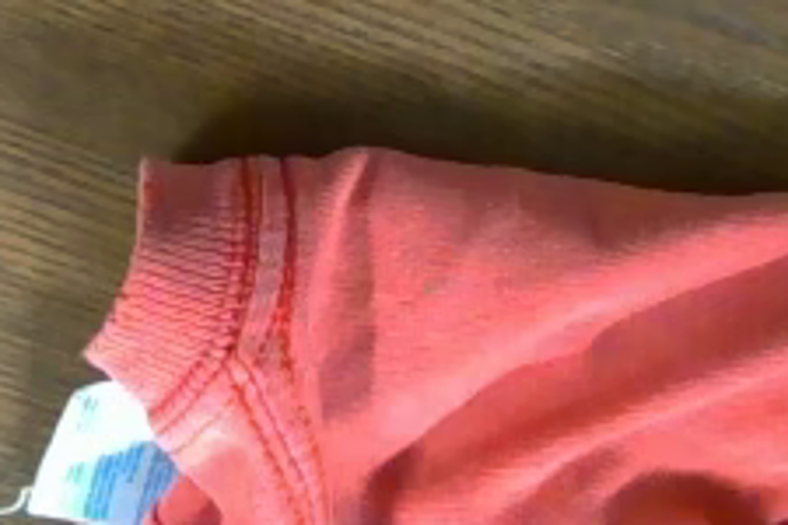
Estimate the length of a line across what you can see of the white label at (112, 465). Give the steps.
Actual size ≈ 2.2 cm
Endpoints: (54, 440), (167, 489)
Size in pixels = √((167 - 54)² + (489 - 440)²) = 123 px
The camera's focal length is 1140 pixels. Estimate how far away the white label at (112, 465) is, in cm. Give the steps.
Depth = focal length · actual size / size in pixels = 1140 · 2.2 / 123 = 20.4 cm
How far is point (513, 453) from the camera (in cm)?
18.1
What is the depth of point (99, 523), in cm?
20.2
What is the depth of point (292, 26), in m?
0.185
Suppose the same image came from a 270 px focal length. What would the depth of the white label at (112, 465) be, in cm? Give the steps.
Depth = focal length · actual size / size in pixels = 270 · 2.2 / 123 = 4.8 cm
